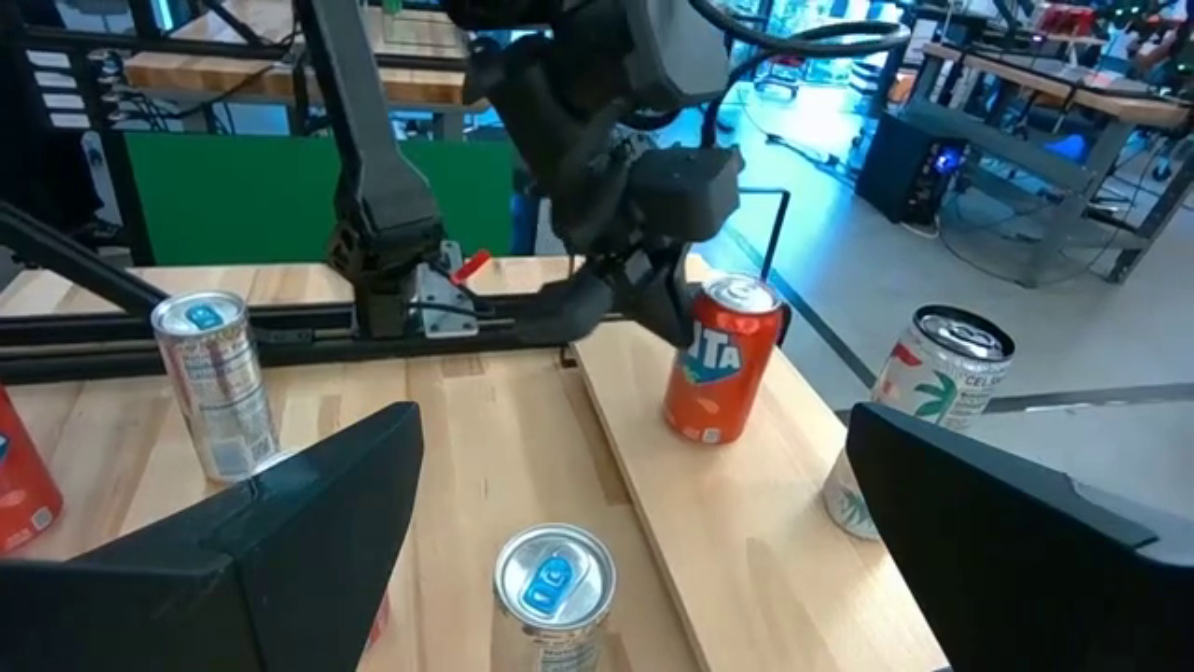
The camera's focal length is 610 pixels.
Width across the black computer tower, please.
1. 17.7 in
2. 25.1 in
1
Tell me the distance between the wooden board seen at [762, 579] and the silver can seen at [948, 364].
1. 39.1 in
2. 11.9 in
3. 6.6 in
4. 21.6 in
3
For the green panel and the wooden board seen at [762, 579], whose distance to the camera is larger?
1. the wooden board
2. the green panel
2
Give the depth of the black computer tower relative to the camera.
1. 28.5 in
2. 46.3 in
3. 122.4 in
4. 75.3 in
3
